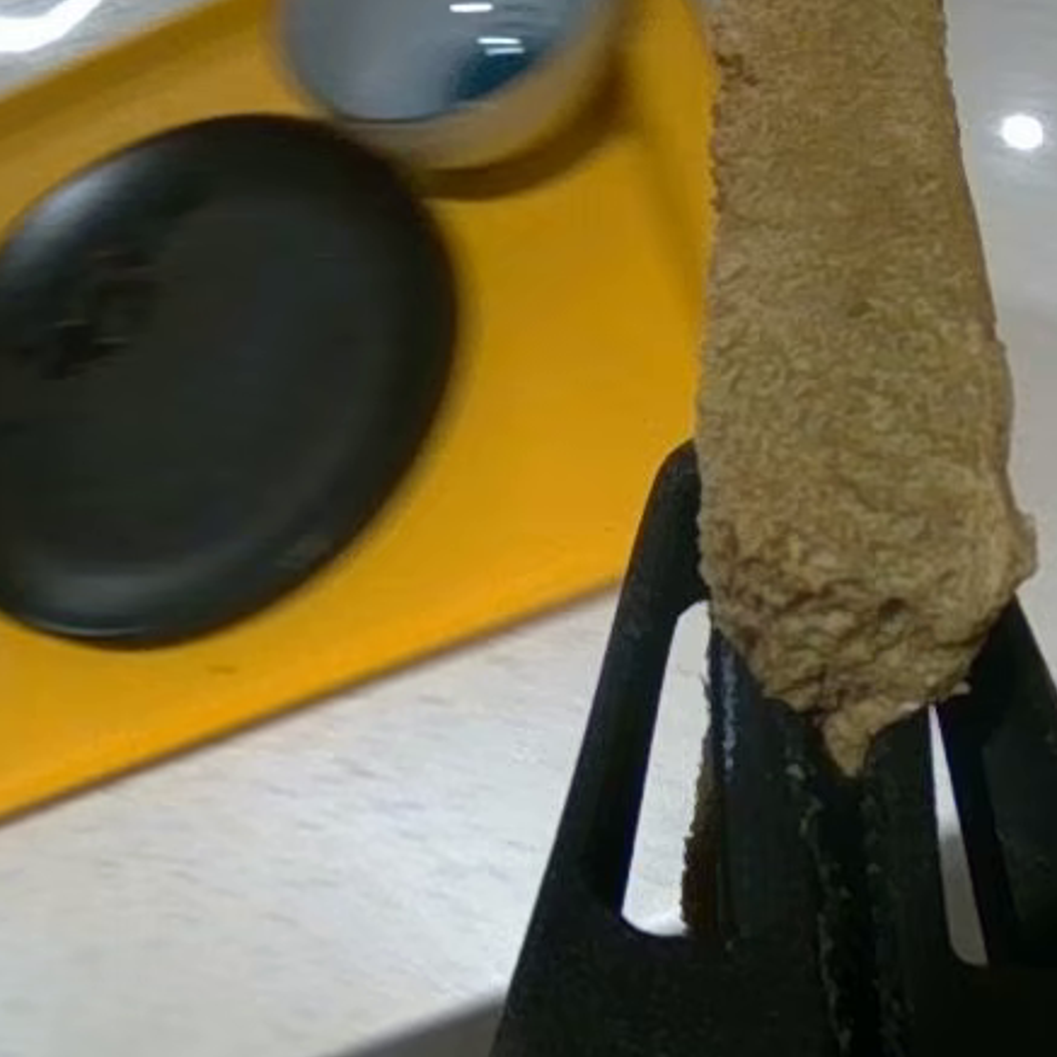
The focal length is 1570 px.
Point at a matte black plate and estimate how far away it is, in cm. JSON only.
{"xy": [197, 351], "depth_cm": 53.3}
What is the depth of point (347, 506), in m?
0.49
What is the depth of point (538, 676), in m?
0.46
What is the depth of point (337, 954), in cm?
44.5
